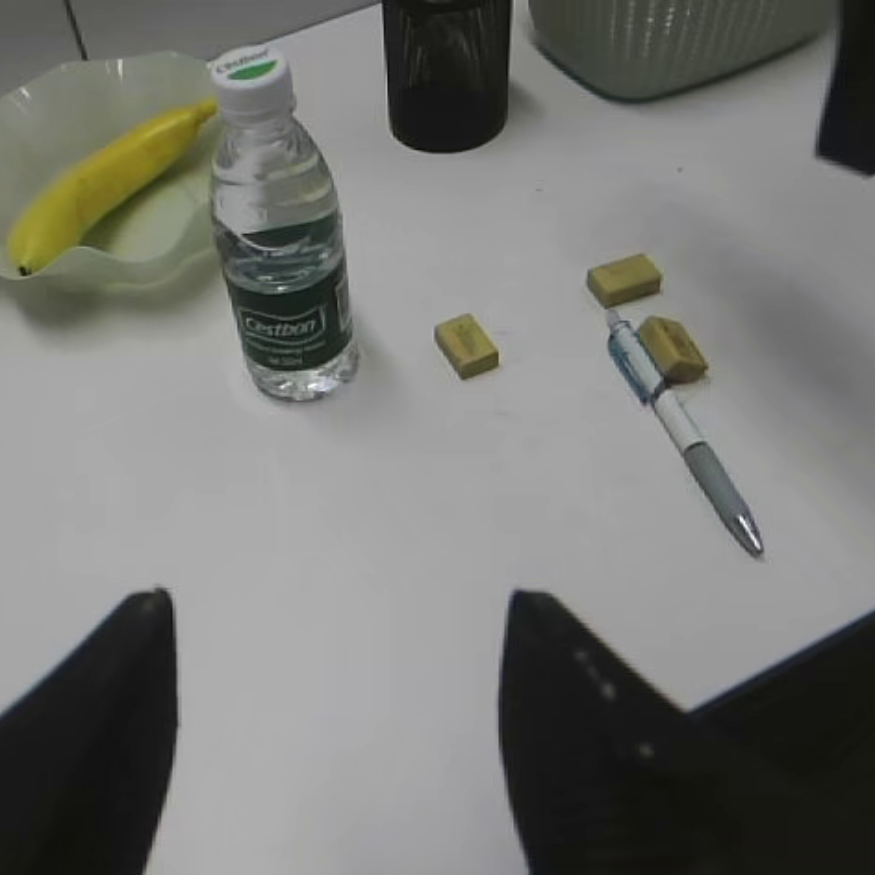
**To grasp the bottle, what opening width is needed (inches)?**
2.1 inches.

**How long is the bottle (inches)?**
6.7 inches.

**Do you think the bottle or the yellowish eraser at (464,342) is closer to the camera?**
The bottle.

